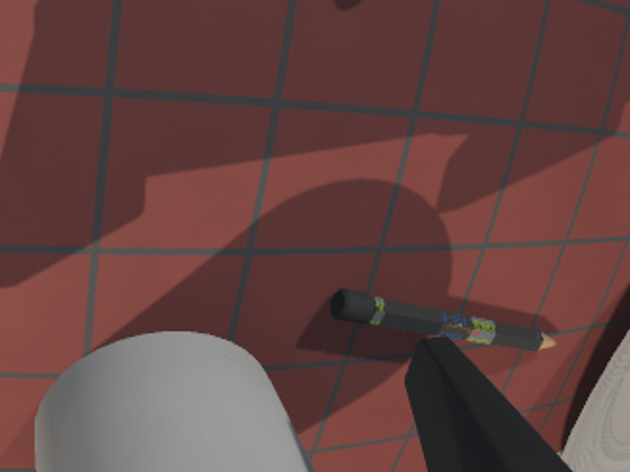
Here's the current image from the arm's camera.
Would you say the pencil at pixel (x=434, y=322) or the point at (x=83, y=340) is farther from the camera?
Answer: The pencil at pixel (x=434, y=322).
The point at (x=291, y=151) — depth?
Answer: 15.8 cm.
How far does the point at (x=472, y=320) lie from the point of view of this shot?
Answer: 20.8 cm.
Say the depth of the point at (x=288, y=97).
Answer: 15.1 cm.
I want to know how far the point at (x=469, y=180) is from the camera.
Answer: 18.7 cm.
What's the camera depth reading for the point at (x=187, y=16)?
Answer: 13.2 cm.
